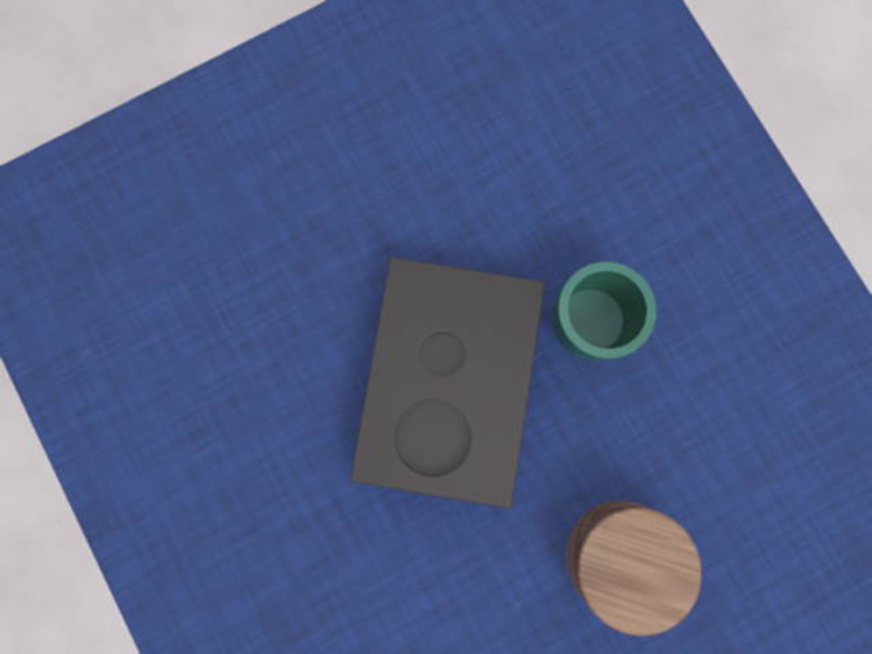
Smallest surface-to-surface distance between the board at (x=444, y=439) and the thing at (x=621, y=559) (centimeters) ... 3.0 centimetres
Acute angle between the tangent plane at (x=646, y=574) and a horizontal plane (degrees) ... 0°
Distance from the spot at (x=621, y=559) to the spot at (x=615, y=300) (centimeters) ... 11.2 centimetres
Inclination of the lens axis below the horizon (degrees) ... 82°
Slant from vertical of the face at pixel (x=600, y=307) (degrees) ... 90°
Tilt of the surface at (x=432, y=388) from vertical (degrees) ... 90°
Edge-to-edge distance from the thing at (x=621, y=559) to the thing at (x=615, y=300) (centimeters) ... 6.1 centimetres
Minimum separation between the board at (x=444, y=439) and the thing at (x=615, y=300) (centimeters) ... 0.5 centimetres
